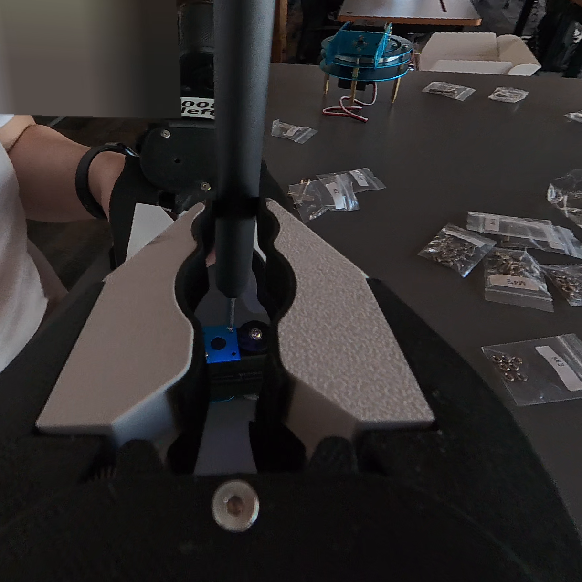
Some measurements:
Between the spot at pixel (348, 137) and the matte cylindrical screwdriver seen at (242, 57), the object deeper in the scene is the spot at pixel (348, 137).
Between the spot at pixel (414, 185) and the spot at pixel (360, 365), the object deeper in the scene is the spot at pixel (414, 185).
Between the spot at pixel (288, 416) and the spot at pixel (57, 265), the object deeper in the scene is the spot at pixel (57, 265).
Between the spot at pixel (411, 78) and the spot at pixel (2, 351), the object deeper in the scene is the spot at pixel (411, 78).
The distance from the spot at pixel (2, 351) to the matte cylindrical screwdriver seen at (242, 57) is 23.4cm.
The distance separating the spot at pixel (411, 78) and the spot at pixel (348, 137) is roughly 24.0cm.
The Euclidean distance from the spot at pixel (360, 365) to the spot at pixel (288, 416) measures 1.7cm.
